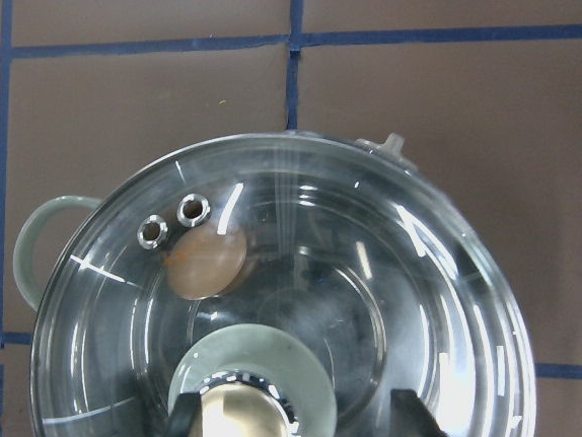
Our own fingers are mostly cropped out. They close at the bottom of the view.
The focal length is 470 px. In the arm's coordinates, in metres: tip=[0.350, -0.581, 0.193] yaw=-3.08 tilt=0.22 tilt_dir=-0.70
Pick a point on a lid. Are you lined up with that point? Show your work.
Lid: pixel (174, 279)
Where the gripper would land: (297, 409)
Offset right in the image ≈ -0.082 m
Offset up in the image ≈ 0.045 m
Image right, in the arm's axes = (cos(yaw), sin(yaw)) = (cos(-3.08), sin(-3.08)) = (-0.998, -0.062)
Image up, in the arm's axes = (-sin(yaw), cos(yaw)) = (0.062, -0.998)
Move = offset right × image right + offset up × image up = -0.082 × (-0.998, -0.062) + 0.045 × (0.062, -0.998) = (0.085, -0.040) m
Goal = tip + move = (0.350, -0.581) + (0.085, -0.040) = (0.435, -0.621) m
Distance to move = √(0.085² + (-0.040)²) = 0.094 m
Lined up (within 0.02 m)? 0.094 ≥ 0.02, so no
